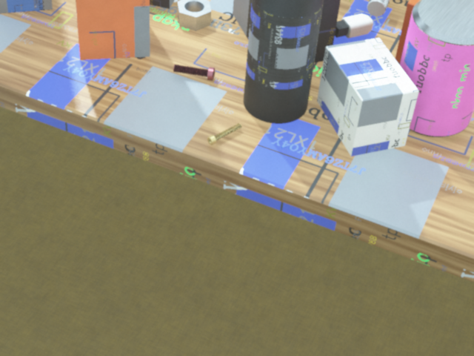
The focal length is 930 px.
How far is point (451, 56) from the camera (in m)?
0.774
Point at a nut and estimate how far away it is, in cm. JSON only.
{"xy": [194, 14], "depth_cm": 92.5}
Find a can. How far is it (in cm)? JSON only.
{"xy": [441, 65], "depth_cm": 78.3}
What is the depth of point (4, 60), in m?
0.881
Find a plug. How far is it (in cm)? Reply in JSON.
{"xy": [354, 26], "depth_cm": 93.2}
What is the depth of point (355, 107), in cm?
78.8
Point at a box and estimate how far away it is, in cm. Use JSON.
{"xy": [366, 96], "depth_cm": 77.5}
